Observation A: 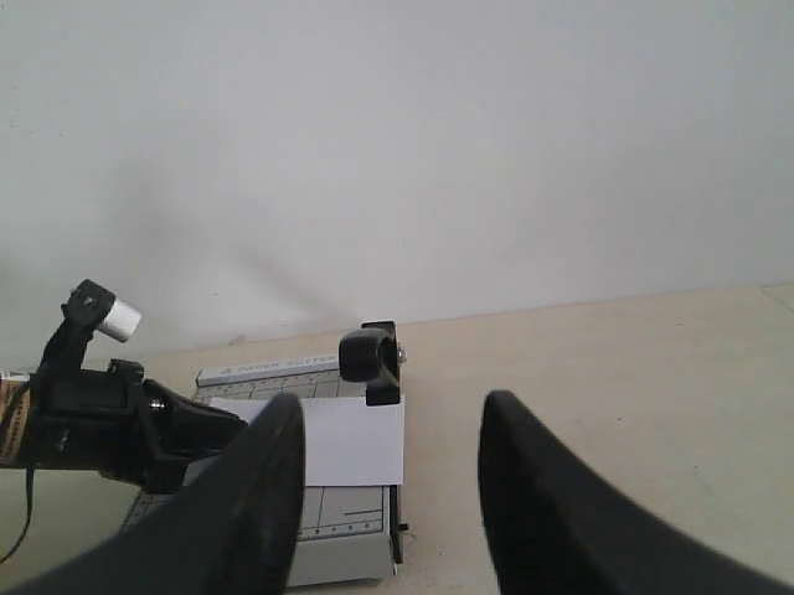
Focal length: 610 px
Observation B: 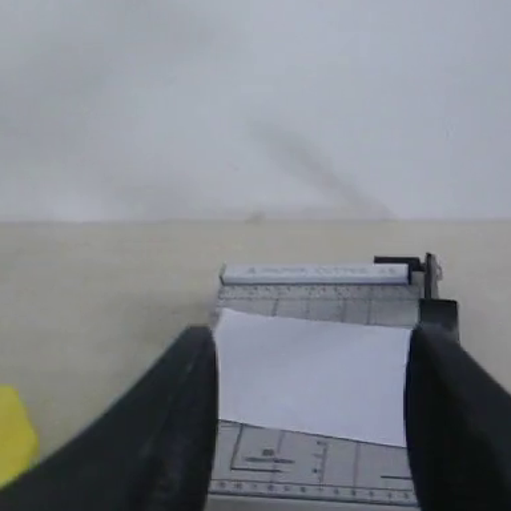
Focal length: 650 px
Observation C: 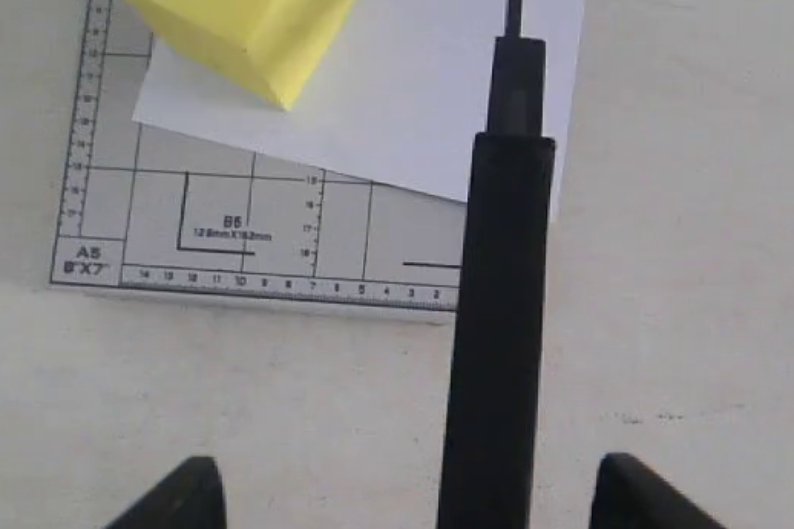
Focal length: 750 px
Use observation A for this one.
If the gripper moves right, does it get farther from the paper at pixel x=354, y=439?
yes
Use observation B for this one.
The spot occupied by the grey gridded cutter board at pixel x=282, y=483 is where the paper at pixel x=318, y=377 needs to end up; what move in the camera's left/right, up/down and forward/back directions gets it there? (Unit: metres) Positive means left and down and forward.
(+0.022, +0.044, -0.074)
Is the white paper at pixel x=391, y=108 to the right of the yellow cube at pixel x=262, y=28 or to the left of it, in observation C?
right
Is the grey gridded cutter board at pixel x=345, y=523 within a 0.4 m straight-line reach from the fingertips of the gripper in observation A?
yes
